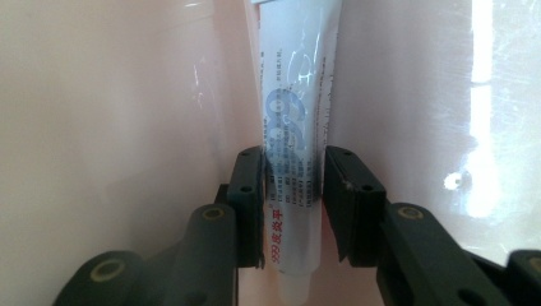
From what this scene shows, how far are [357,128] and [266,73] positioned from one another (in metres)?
0.04

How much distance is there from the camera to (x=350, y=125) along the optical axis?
0.10 meters

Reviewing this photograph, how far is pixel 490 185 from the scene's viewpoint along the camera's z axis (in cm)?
9.2

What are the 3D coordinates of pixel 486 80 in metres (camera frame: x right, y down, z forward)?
(0.067, -0.023, 0.085)

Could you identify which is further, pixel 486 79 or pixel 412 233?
pixel 486 79

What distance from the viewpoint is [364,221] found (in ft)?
0.23

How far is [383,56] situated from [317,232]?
6.5cm

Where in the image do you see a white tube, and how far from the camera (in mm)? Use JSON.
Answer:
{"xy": [295, 128], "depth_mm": 86}

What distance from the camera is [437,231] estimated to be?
62 mm

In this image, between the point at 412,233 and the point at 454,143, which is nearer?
the point at 412,233

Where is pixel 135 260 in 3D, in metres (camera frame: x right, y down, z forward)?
(-0.029, 0.023, 0.059)

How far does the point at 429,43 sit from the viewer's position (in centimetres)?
8.8

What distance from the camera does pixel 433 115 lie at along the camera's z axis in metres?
0.09

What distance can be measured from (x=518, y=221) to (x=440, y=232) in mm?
55

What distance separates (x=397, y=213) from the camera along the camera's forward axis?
6.8cm

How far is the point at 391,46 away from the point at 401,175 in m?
0.05

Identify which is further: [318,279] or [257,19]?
[318,279]

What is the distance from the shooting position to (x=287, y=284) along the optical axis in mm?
109
